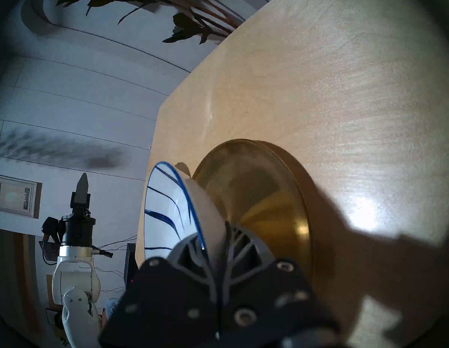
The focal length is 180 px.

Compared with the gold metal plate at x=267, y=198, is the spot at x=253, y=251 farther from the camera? Nope.
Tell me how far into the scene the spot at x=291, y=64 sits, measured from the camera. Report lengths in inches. 7.0 inches.
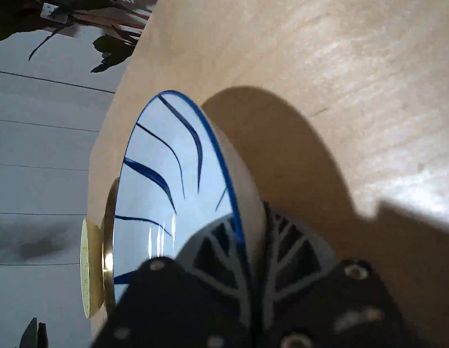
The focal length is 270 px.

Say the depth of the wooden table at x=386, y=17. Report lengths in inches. 3.1 inches.
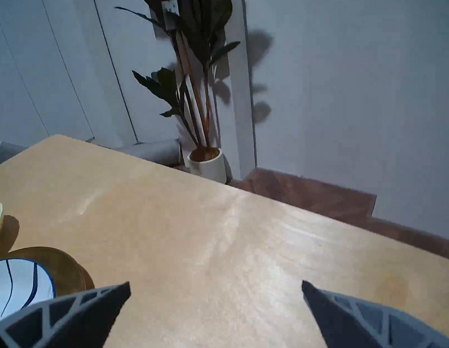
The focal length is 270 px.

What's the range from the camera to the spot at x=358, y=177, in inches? 59.8 inches.
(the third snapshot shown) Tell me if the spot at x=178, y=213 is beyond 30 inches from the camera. Nope.
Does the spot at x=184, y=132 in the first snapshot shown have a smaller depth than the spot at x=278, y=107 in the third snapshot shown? Yep.
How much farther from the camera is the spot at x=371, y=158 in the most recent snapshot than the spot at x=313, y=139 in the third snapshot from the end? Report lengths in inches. 50.1 inches.
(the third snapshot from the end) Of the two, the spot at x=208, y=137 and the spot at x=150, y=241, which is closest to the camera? The spot at x=150, y=241.
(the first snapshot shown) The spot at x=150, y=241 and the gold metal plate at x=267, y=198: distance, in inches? 5.4 inches.
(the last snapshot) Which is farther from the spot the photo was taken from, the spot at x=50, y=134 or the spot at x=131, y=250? The spot at x=50, y=134.
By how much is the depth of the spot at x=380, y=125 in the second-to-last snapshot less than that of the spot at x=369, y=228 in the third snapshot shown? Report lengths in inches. 47.0 inches.
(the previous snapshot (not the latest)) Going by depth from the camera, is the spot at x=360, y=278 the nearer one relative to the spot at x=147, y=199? Yep.
